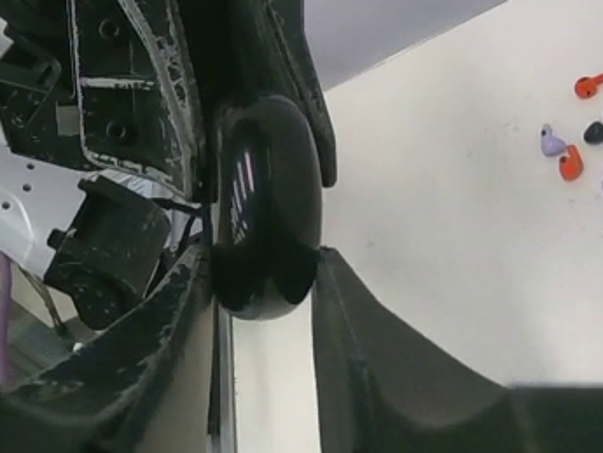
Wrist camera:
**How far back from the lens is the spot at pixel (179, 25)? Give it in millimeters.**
164

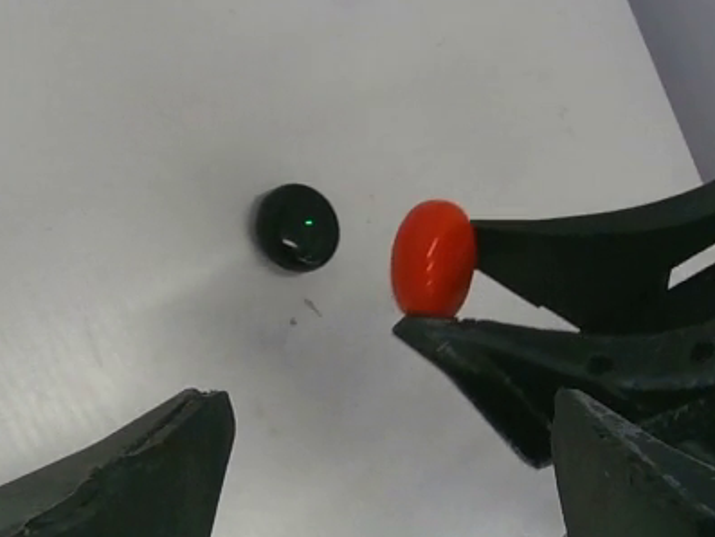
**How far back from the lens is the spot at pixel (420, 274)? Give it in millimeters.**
260

